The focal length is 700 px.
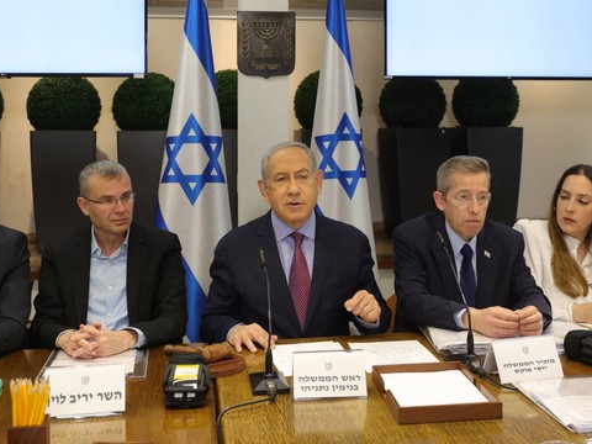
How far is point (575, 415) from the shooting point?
1.56 metres

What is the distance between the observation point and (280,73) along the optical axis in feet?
11.1

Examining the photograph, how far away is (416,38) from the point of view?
3.97 metres

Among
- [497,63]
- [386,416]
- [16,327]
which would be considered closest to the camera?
[386,416]

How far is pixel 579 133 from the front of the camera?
194 inches

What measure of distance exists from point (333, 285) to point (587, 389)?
1004 mm

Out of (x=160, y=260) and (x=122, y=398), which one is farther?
(x=160, y=260)

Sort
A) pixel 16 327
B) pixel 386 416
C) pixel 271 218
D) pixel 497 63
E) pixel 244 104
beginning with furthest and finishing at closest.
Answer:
pixel 497 63 > pixel 244 104 > pixel 271 218 > pixel 16 327 > pixel 386 416

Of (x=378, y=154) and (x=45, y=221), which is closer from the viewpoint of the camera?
(x=45, y=221)

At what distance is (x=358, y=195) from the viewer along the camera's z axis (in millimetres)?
3658

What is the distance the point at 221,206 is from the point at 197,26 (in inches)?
36.8

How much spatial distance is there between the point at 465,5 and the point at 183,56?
1632mm

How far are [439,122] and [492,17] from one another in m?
0.66

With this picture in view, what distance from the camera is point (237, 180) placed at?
3774 mm

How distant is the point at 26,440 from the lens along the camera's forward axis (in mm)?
1331

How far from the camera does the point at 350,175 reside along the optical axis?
3.66 meters

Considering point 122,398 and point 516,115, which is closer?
point 122,398

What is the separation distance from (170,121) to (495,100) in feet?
6.26

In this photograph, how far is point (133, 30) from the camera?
3.70m

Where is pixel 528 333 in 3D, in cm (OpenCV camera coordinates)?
(71, 34, 218)

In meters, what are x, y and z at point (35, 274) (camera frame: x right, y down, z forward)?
(-1.47, 0.29, 3.92)

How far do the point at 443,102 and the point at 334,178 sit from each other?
99cm

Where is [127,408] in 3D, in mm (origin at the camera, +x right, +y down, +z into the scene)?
(-394, 437, 1638)
